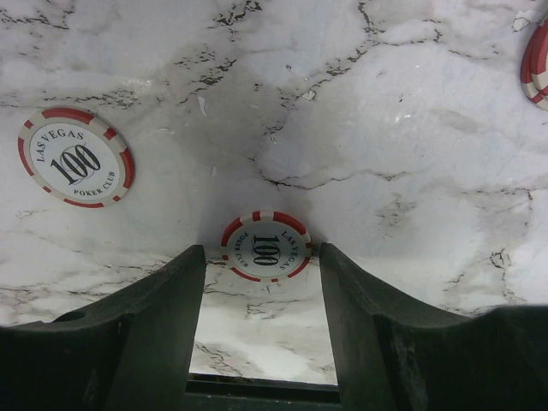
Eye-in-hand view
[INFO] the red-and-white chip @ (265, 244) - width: 1.6 in
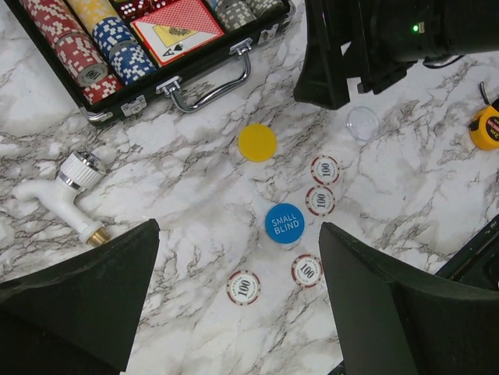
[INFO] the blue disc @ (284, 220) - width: 2.0 in
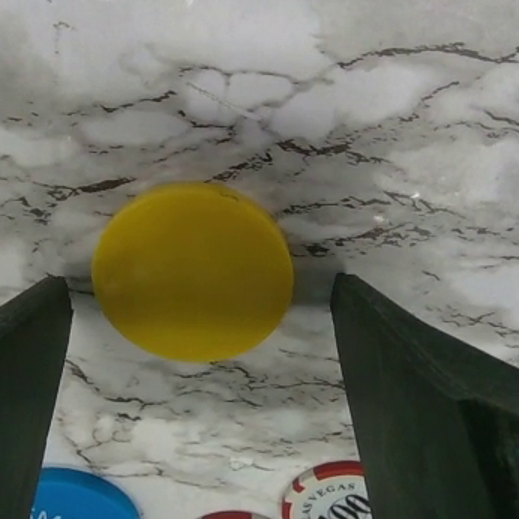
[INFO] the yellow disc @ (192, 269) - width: 1.9 in
